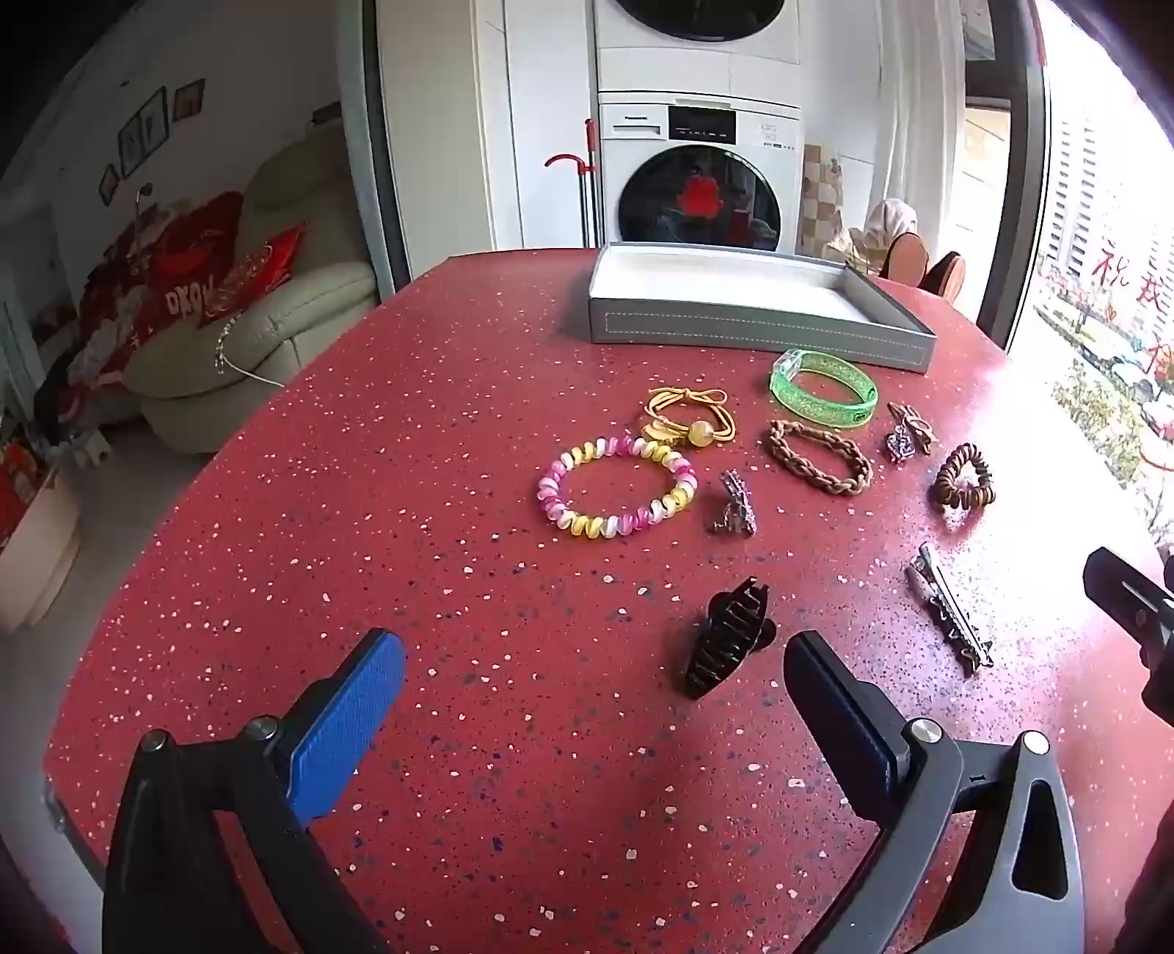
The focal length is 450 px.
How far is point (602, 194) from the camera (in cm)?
112.5
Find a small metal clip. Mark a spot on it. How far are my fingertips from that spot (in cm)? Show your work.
Where the fingertips would meet: at (591, 619), depth ≈ 13.1 cm
Small metal clip: at (739, 514), depth ≈ 18.5 cm
Ahead = object depth - fingertip depth = 18.5 - 13.1 = 5.4 cm
Right of the fingertips ≈ 6.3 cm
Down from the fingertips ≈ -2.9 cm
Straight-line distance = √(ahead² + right² + down²) = √(5.4² + 6.3² + (-2.9)²) = 8.8 cm
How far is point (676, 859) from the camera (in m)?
0.099
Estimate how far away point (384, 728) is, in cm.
13.1
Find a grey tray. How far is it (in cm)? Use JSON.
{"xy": [711, 293], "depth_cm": 40.1}
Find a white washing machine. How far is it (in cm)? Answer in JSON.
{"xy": [695, 170], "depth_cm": 102.7}
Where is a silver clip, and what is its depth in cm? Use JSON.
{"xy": [927, 574], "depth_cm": 15.4}
